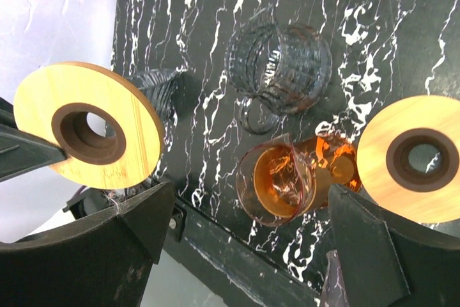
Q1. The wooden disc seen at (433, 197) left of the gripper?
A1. No

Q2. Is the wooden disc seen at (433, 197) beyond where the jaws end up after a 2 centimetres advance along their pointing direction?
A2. Yes

